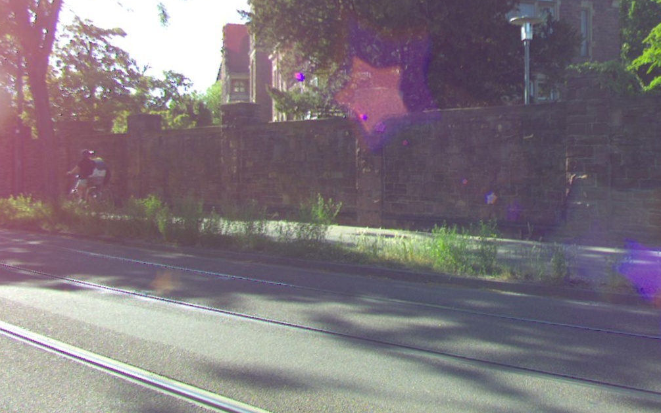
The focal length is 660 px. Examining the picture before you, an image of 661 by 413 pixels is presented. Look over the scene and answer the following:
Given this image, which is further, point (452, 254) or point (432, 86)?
point (432, 86)

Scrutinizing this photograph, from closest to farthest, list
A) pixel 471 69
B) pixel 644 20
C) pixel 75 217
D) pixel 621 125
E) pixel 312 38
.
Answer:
1. pixel 621 125
2. pixel 75 217
3. pixel 471 69
4. pixel 312 38
5. pixel 644 20

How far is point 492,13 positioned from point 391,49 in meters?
2.92

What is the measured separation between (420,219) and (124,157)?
1162cm

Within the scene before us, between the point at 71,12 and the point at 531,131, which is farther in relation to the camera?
the point at 71,12

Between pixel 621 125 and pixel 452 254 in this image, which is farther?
pixel 621 125

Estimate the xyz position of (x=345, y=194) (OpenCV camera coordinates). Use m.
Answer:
(0.36, -0.26, 14.07)

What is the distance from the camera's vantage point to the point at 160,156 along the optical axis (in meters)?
19.4

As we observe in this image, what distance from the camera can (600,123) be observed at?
9.72m

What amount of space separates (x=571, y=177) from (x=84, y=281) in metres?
7.30

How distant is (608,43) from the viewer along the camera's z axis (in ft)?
116

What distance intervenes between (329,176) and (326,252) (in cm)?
432

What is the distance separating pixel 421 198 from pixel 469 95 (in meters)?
7.79

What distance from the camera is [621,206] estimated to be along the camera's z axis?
967cm

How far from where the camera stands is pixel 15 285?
364 inches

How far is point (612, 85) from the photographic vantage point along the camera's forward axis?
9545mm

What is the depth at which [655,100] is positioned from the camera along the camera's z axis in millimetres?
9134

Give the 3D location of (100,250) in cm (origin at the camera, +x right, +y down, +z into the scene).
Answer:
(-419, 76, 1305)

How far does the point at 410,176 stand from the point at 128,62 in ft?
127

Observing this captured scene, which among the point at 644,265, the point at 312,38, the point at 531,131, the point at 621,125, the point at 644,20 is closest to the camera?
the point at 644,265

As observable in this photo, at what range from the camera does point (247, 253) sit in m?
10.8

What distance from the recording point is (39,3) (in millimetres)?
15487

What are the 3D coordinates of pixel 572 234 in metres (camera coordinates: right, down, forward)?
(3.88, 0.45, 10.17)
